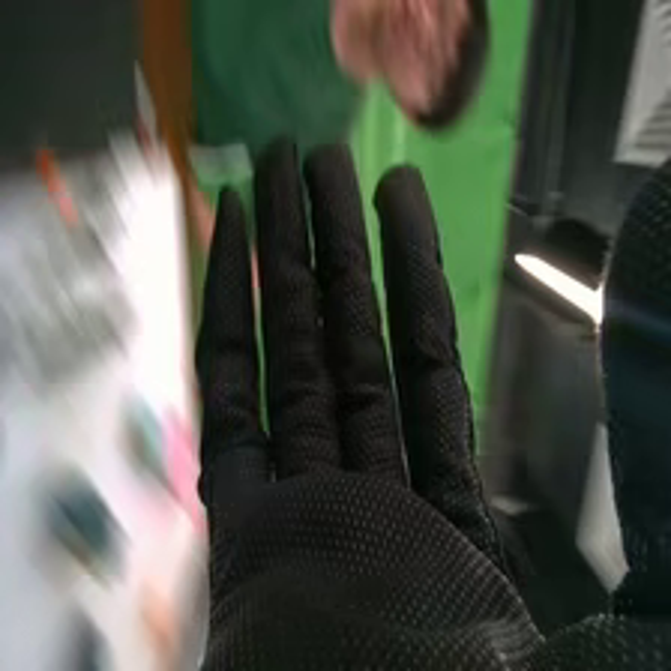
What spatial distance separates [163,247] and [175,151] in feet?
0.228

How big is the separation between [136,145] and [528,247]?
3004 millimetres

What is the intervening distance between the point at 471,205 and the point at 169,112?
4.263 ft

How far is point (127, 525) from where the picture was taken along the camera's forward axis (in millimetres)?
280

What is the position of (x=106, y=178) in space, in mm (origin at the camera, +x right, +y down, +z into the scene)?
(-168, -63, 242)

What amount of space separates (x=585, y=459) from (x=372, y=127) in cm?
197.8

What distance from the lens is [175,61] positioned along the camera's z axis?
36.8 centimetres

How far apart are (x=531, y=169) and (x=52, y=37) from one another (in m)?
3.128

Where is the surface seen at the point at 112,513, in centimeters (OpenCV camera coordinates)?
(-17.3, 7.8, 25.6)

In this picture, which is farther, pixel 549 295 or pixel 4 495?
pixel 549 295

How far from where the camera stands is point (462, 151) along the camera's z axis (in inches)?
54.08

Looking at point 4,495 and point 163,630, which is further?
point 163,630

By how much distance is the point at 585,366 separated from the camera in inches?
86.82

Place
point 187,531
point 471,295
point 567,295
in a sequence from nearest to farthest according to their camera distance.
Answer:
1. point 187,531
2. point 471,295
3. point 567,295

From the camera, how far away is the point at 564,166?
2418 mm

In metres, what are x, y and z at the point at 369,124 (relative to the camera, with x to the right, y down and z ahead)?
(0.119, -0.451, 1.298)

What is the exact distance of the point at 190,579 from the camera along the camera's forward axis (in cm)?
44.9

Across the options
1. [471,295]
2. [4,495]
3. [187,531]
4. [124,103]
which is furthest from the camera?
[471,295]

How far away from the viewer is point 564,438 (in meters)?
2.393

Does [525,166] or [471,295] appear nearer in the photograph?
[471,295]

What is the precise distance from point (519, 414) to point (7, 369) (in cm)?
320.6

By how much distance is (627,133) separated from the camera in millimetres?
1923

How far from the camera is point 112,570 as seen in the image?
258 mm
